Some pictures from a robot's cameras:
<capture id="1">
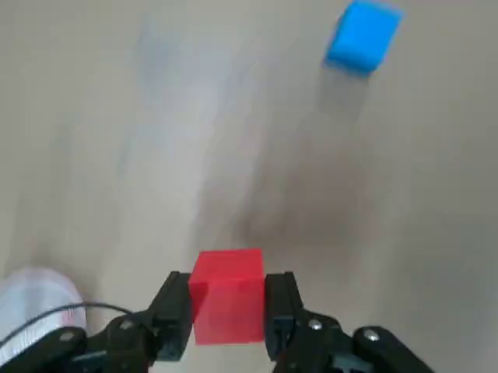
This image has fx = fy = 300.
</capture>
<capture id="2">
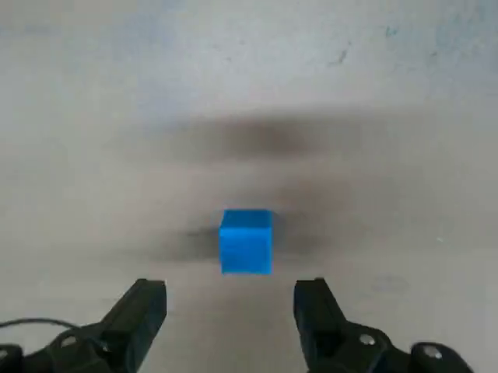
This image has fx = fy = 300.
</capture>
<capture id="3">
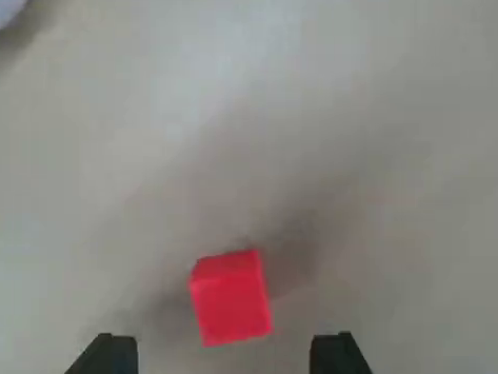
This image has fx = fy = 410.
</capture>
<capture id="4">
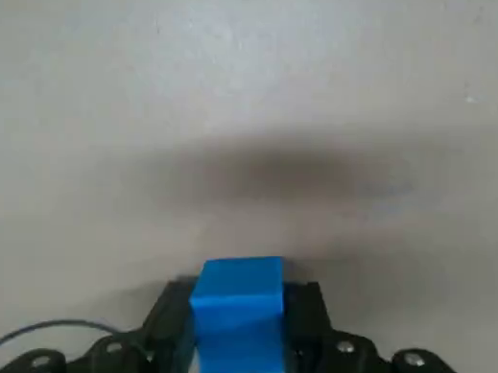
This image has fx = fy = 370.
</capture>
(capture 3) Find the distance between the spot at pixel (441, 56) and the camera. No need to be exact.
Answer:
Approximately 0.21 meters.
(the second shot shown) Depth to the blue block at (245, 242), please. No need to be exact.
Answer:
The blue block at (245, 242) sits about 0.20 meters away.
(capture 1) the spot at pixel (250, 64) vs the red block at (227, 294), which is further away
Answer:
the spot at pixel (250, 64)
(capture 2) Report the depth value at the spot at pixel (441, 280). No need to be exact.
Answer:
It's about 0.24 meters away.
